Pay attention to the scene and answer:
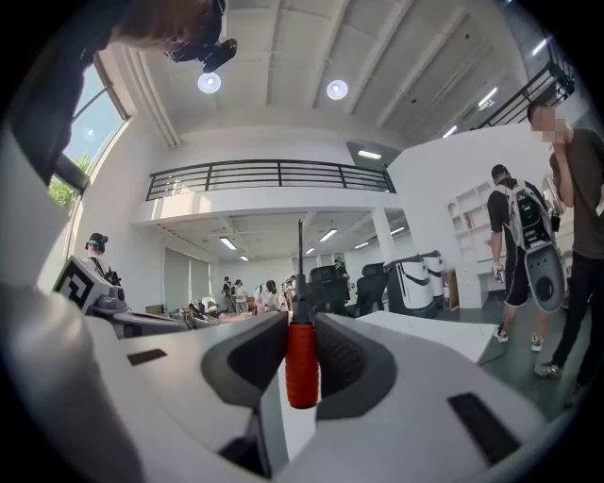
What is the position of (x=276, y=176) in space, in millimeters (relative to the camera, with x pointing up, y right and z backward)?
(1415, -577, -2896)

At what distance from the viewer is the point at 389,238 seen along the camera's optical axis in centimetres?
283.7

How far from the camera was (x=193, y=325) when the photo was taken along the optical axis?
10.589 feet

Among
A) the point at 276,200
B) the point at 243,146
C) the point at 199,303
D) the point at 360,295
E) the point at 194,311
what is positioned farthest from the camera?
the point at 199,303

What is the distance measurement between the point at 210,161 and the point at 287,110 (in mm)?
2829

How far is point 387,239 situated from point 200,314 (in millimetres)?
5834

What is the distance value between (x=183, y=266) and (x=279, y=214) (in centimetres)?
375.1

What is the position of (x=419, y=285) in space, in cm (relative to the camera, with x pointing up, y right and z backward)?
(-68.9, 185.3, -187.6)

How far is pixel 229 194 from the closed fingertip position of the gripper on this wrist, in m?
2.79

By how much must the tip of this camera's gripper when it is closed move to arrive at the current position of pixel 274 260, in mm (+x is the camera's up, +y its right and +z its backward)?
(-711, -1218, -5703)

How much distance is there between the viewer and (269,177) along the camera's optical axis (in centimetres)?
285.7

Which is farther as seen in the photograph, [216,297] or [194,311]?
[216,297]

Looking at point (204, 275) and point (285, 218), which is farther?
point (204, 275)

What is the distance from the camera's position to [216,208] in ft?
7.50

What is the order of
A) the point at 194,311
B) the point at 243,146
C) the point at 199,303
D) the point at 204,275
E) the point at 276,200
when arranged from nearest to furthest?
the point at 276,200
the point at 243,146
the point at 194,311
the point at 199,303
the point at 204,275

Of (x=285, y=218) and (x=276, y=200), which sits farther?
(x=285, y=218)

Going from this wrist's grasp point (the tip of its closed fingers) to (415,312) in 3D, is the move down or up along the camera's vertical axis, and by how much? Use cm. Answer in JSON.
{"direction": "down", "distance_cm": 105.7}

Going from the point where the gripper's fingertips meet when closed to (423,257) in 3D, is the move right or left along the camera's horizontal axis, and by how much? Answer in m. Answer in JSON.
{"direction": "right", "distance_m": 2.224}

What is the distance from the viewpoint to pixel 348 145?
14.208 feet

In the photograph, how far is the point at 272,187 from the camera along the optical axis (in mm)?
2562

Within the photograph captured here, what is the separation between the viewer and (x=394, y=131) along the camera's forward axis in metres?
4.44

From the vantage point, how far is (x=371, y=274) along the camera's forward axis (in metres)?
1.58

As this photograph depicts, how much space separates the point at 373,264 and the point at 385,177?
3.40 metres

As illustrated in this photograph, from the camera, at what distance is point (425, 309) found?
68.50 inches

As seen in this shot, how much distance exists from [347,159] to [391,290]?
11.445 ft

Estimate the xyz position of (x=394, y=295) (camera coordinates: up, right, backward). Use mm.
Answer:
(-940, 1604, -2187)

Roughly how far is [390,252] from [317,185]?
85.09 inches
